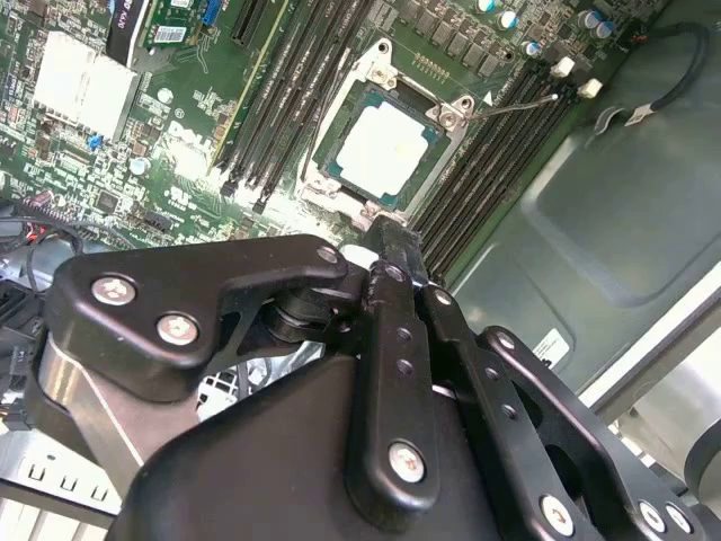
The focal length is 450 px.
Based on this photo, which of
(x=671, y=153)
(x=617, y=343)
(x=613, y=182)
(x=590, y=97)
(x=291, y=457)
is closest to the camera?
(x=291, y=457)

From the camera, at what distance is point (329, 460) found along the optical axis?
65 mm

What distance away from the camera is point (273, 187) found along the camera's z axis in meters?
0.28

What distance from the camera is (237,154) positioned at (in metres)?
0.26

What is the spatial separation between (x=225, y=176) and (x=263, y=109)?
46 mm

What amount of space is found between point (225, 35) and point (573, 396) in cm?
23.9

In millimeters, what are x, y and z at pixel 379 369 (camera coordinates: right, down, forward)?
(4, 18, 78)

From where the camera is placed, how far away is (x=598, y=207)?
0.22 meters

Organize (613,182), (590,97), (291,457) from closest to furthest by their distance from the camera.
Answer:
(291,457)
(613,182)
(590,97)

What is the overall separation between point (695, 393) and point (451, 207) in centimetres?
20.9

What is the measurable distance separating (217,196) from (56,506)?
0.22m

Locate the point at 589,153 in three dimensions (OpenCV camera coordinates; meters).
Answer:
(0.129, -0.064, 0.247)

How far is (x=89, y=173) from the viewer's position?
0.27 m

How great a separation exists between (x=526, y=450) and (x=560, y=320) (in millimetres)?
143

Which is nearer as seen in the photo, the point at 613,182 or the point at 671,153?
the point at 671,153

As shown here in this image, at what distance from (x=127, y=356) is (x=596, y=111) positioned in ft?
0.90

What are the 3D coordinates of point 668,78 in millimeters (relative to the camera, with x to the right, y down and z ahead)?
(149, -91, 212)

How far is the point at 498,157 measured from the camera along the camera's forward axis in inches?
10.67

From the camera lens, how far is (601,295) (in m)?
0.19

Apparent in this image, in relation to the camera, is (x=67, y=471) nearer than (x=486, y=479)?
No

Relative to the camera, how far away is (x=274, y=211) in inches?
11.20

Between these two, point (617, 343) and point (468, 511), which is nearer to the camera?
point (468, 511)

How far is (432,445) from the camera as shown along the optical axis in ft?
0.22
